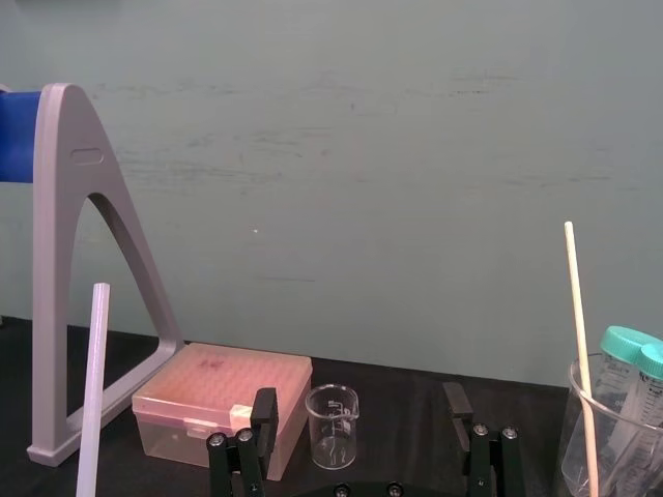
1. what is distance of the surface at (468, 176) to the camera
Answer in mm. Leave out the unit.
610
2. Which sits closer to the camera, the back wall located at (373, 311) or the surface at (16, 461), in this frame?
surface at (16, 461)
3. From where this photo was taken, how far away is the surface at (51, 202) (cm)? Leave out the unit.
28.6
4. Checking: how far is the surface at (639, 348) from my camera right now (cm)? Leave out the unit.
22.9
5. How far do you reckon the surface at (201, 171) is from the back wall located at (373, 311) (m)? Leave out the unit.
0.383
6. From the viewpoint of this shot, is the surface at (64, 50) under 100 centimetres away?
Yes
